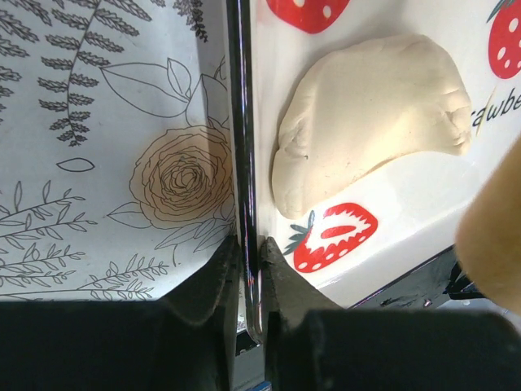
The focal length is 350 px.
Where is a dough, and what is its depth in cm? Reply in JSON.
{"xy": [379, 107], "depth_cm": 13.9}
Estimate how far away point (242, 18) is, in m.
0.093
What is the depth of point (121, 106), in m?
0.095
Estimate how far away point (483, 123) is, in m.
0.200
